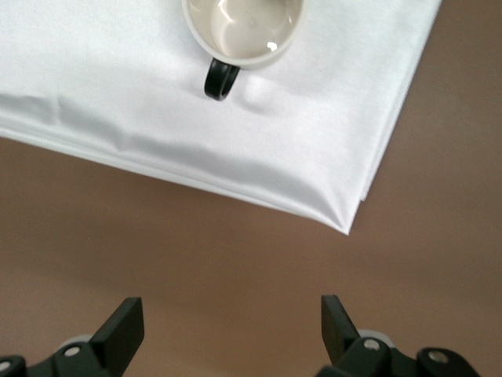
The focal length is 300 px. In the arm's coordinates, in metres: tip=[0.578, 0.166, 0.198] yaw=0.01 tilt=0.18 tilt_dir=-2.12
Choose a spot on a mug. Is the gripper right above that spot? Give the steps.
Mug: pixel (246, 34)
Where the gripper would land: (257, 198)
Gap right in the image ≈ -0.009 m
Gap up in the image ≈ 0.170 m
Image right, in the arm's axes = (cos(yaw), sin(yaw)) = (cos(0.01), sin(0.01)) = (1.000, 0.010)
Image up, in the arm's axes = (-sin(yaw), cos(yaw)) = (-0.010, 1.000)
Move = gap right * image right + gap up * image up = -0.009 * (1.000, 0.010) + 0.170 * (-0.010, 1.000) = (-0.011, 0.170) m
New position = tip + move = (0.578, 0.166) + (-0.011, 0.170) = (0.567, 0.336) m
Distance to move = sqrt((-0.011)^2 + 0.170^2) = 0.170 m
Lined up (within 0.02 m)? 0.170 >= 0.02, so no
